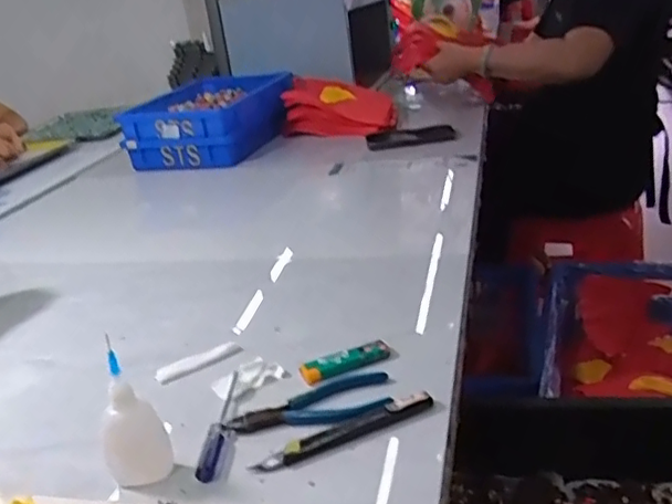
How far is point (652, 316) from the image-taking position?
1.393m

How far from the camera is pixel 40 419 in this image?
21.52 inches

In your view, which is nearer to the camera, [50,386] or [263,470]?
[263,470]

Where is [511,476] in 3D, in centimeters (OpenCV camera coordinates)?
(22.1, 28.4, 81.8)

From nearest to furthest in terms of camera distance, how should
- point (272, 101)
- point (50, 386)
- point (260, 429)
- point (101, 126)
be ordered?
point (260, 429) < point (50, 386) < point (272, 101) < point (101, 126)

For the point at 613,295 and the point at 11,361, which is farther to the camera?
the point at 613,295

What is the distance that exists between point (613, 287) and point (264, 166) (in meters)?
0.766

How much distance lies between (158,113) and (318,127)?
0.320m

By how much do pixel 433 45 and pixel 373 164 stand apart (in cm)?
35.9

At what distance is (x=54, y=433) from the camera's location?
0.529 metres

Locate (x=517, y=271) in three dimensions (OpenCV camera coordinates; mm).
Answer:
(415, 44, 1481)

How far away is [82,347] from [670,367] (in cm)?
117.1

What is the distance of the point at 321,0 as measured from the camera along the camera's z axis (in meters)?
1.331

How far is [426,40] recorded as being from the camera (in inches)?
53.48

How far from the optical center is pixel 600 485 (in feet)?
2.521

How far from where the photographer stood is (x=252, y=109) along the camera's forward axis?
123.1 cm

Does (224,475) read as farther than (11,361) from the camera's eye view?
No

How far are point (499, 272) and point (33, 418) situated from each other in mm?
1109

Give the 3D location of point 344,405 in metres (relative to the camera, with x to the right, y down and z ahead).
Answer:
(0.006, 0.119, 0.504)

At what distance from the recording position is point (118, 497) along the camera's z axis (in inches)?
17.84

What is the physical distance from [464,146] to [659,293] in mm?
587

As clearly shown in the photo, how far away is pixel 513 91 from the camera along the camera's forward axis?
1.483 metres

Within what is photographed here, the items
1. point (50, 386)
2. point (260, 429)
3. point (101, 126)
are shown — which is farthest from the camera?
point (101, 126)
